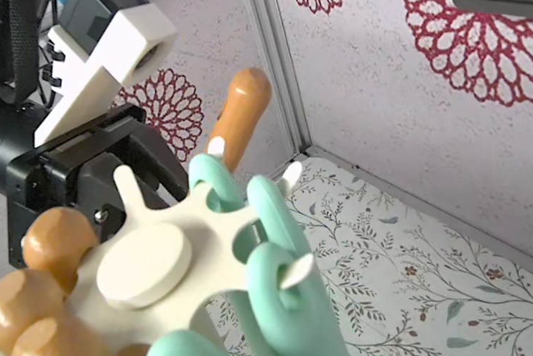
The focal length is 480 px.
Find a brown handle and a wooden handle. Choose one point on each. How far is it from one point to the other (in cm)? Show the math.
Brown handle: at (60, 236), depth ~ 14.5 cm
Wooden handle: at (247, 99), depth ~ 20.6 cm
Offset in the image plane ~ 7.3 cm
Depth offset = 20.6 - 14.5 = 6.1 cm
Total distance = sqrt(offset in the image plane**2 + depth offset**2) = sqrt(7.3**2 + 6.1**2) = 9.5 cm
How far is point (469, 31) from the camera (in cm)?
52.3
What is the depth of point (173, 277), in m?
0.131
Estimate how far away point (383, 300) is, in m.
0.595
